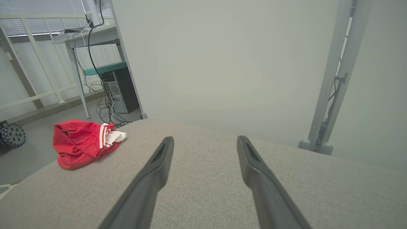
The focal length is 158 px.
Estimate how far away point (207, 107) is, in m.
0.814
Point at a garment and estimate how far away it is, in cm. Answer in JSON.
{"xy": [83, 143], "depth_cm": 40.7}
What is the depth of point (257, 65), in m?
0.603
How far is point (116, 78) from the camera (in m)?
1.618
